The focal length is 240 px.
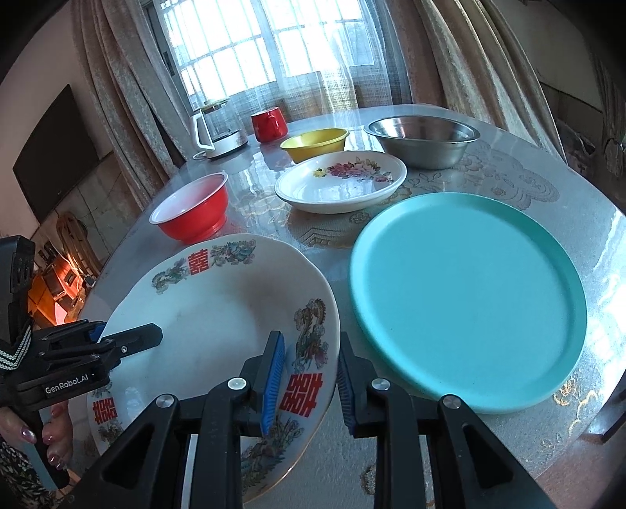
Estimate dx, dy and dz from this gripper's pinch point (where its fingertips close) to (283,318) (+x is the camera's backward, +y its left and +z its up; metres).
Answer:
(-0.011, 0.016, 0.010)

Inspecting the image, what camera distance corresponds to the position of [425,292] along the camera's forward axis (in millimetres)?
153

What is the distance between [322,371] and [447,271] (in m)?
0.125

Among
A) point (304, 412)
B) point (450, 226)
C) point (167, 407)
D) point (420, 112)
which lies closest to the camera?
point (167, 407)

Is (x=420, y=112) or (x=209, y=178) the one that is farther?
(x=420, y=112)

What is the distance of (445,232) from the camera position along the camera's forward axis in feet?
0.608

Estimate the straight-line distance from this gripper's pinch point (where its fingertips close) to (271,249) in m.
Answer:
0.070

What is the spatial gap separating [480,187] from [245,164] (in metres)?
0.445

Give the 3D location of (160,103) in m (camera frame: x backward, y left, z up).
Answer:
(-0.707, 0.647, 0.742)

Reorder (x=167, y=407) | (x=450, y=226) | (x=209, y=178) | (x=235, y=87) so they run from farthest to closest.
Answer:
1. (x=235, y=87)
2. (x=209, y=178)
3. (x=450, y=226)
4. (x=167, y=407)

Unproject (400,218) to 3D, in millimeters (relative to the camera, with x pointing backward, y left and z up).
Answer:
(-204, -85, 50)

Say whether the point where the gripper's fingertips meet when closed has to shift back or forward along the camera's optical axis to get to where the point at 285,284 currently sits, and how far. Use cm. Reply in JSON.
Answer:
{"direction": "forward", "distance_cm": 2.1}

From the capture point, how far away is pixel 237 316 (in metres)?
0.165

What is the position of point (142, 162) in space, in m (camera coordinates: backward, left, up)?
(-0.913, 0.839, 0.564)

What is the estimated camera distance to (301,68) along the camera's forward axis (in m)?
0.800

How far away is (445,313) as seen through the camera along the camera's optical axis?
13.8 cm

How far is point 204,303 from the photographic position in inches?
7.03

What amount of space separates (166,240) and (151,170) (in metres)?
0.997

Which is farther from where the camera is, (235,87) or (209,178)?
(235,87)

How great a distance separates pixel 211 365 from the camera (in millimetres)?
146

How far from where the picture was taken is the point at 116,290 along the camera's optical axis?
0.874 feet

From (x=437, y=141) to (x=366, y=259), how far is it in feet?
0.612

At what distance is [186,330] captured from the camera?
0.168 m

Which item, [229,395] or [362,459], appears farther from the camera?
[362,459]

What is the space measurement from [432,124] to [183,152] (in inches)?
40.26

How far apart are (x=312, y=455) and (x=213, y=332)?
0.356 ft

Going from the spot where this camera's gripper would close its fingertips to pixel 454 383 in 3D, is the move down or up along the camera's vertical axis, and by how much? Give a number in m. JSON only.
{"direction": "down", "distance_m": 0.025}
